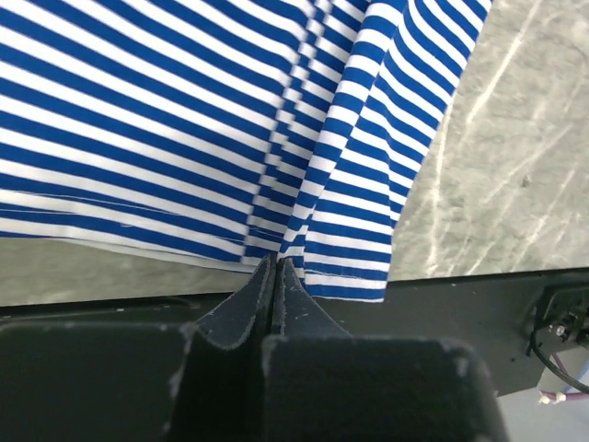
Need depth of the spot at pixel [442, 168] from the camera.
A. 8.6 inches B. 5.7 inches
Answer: A.
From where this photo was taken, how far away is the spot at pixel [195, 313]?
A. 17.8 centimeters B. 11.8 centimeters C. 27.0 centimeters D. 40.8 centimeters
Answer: A.
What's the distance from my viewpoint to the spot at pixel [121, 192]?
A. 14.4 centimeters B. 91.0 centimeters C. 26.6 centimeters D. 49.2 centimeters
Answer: A.
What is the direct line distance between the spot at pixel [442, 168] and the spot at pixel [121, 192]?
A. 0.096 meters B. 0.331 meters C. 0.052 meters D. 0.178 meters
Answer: D.
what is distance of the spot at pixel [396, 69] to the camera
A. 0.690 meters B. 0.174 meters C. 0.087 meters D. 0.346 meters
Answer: B.
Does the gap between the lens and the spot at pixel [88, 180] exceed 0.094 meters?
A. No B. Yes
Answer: B.
